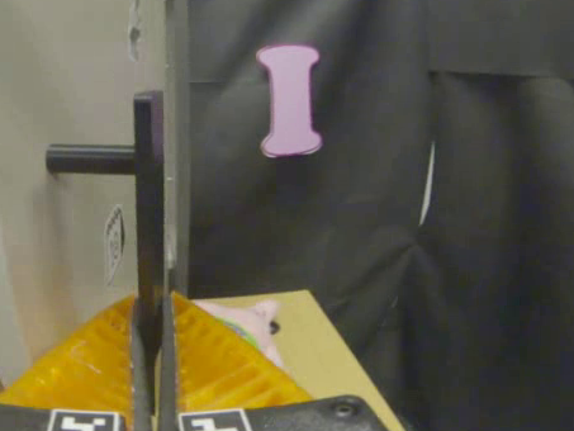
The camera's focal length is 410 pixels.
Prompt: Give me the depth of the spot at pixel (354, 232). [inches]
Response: approx. 45.9 in

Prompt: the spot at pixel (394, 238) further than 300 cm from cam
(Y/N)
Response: N

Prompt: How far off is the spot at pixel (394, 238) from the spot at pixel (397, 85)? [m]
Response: approx. 0.494 m

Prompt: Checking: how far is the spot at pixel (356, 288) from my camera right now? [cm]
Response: approx. 126.3 cm

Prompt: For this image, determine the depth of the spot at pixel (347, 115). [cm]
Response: approx. 101.6 cm

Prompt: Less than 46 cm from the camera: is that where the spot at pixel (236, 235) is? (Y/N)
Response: N

